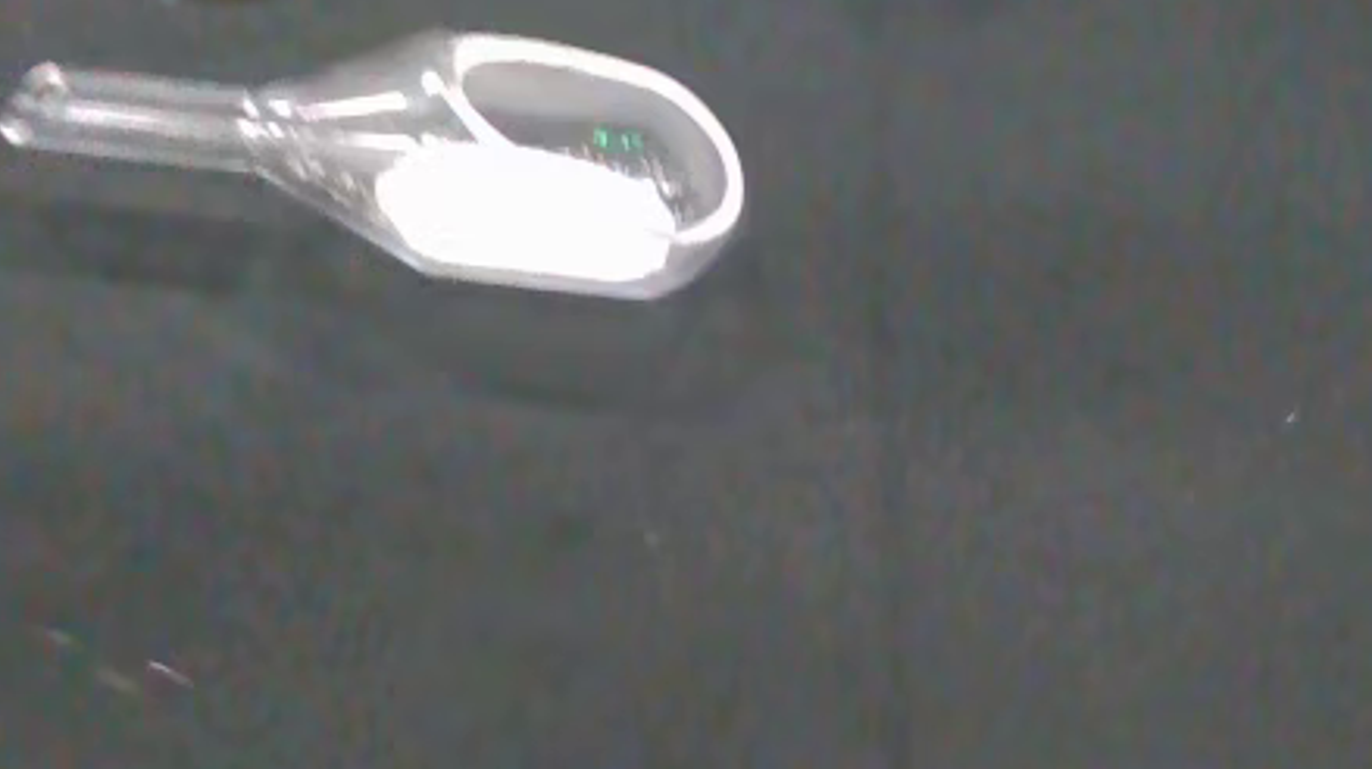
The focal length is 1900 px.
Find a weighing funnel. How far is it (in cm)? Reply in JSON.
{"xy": [467, 195], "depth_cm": 28.5}
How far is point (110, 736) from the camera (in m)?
0.242
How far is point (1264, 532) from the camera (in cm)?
29.3
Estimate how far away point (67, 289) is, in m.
0.276
